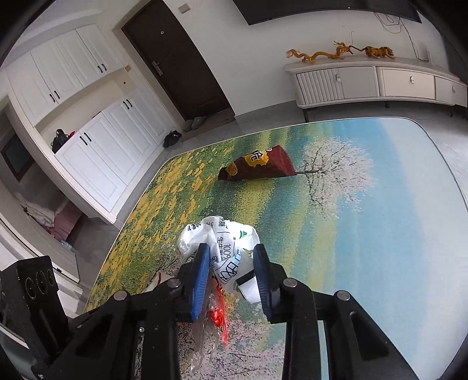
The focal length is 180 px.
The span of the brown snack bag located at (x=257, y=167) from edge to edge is 3.6 cm.
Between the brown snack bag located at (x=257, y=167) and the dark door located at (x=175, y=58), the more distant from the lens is the dark door.
